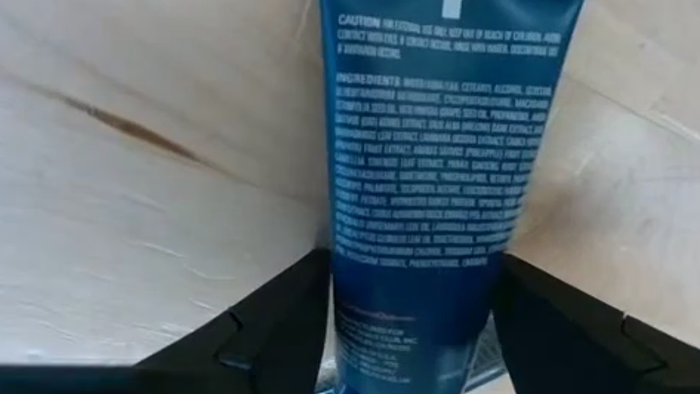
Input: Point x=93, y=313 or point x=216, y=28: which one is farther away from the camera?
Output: Point x=93, y=313.
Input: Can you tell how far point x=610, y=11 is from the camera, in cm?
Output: 8.2 cm.
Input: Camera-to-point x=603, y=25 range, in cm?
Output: 8.3 cm.
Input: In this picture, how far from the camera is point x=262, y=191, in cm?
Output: 9.7 cm.
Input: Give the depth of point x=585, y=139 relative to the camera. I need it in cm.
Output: 9.6 cm.
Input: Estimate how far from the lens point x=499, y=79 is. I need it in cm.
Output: 7.6 cm.
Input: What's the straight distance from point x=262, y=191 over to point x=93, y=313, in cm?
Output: 5.1 cm.
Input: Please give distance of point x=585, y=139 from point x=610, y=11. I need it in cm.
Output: 2.6 cm.
